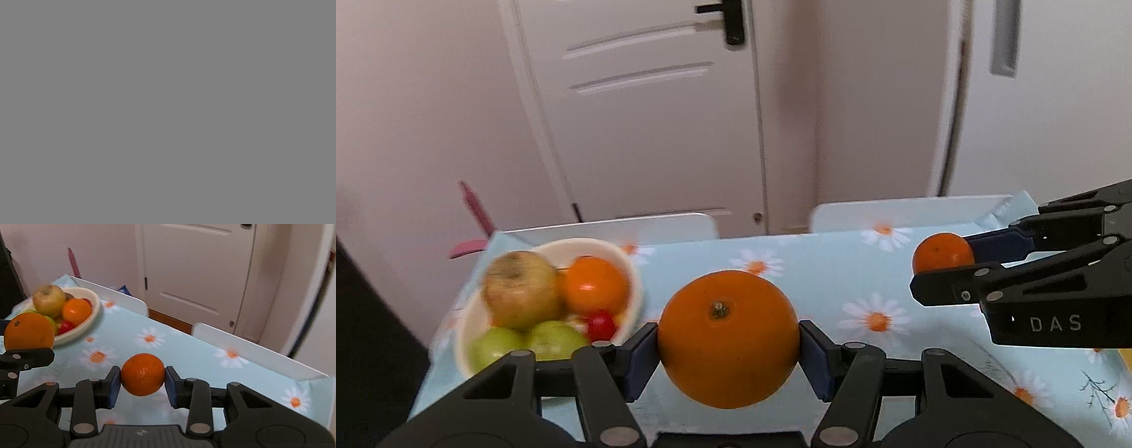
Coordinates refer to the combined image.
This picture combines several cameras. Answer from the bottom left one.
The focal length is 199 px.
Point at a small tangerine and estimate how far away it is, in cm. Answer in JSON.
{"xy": [143, 374], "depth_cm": 12.8}
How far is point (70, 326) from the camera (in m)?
0.365
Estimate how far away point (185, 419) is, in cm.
24.3
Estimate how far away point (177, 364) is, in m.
0.318
